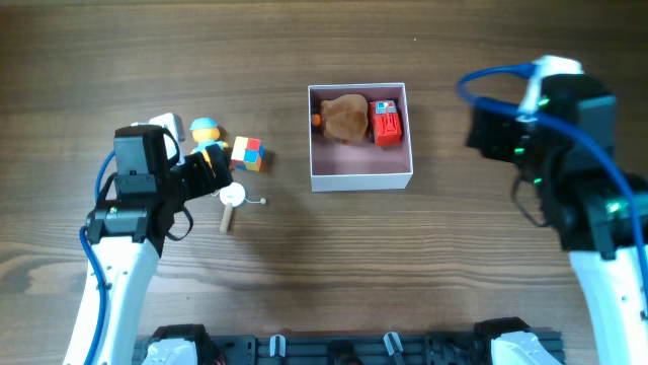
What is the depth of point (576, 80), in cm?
45.1
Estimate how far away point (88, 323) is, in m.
0.45
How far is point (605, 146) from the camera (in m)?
0.43
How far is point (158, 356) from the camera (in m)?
0.62
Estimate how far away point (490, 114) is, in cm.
56.9
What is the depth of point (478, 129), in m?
0.58
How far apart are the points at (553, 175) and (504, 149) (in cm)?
12.3
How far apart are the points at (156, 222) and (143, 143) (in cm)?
9.9
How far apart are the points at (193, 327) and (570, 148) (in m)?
0.57
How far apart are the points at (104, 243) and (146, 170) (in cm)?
10.5
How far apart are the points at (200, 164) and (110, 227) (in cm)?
19.5
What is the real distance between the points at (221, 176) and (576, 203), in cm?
48.6
